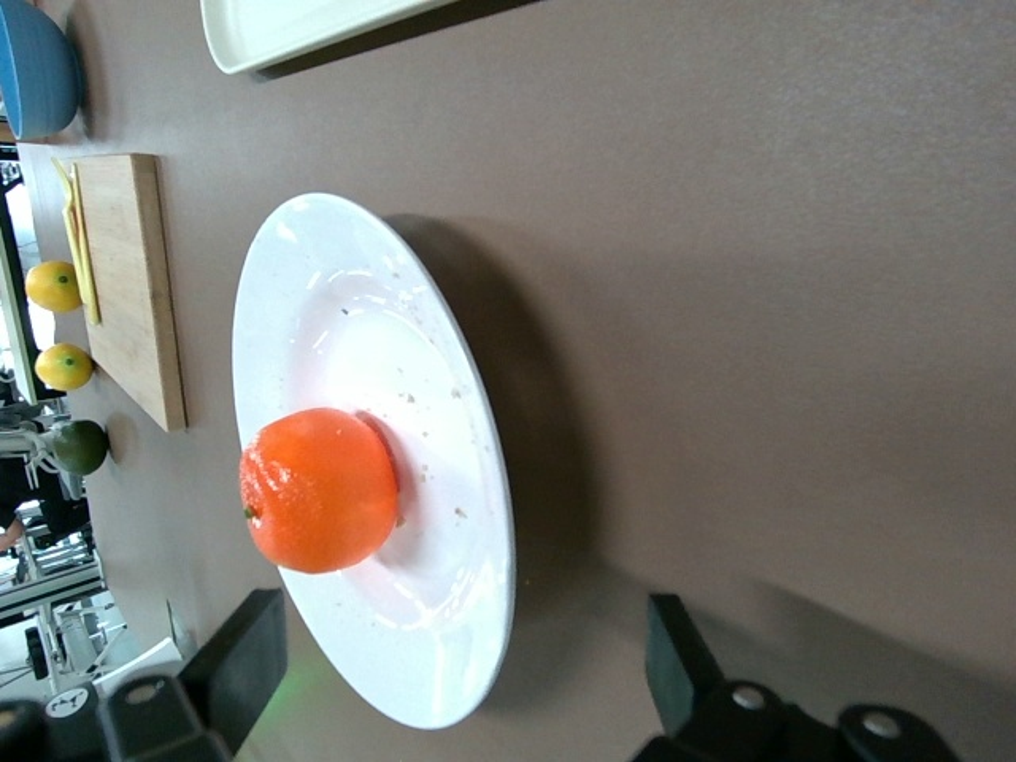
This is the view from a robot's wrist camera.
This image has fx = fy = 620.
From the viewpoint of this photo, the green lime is 34 inches away.
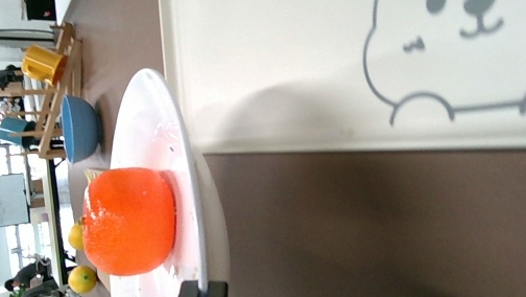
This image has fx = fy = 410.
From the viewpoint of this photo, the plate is 11 inches away.
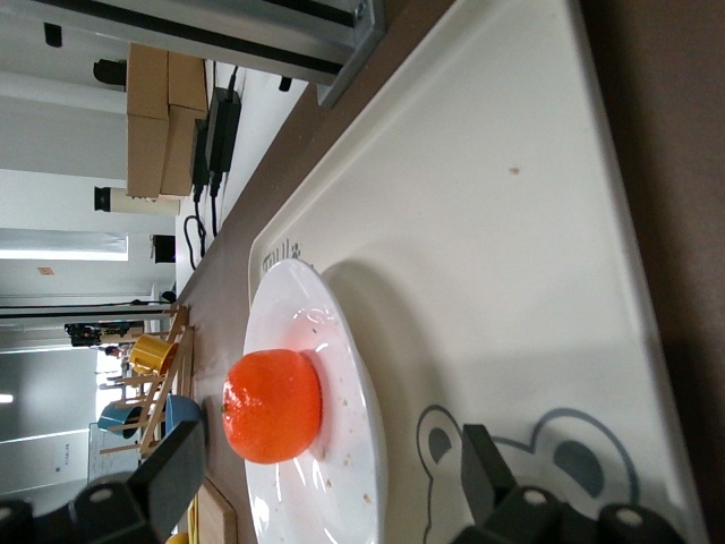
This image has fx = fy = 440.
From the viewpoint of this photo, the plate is 11 inches away.
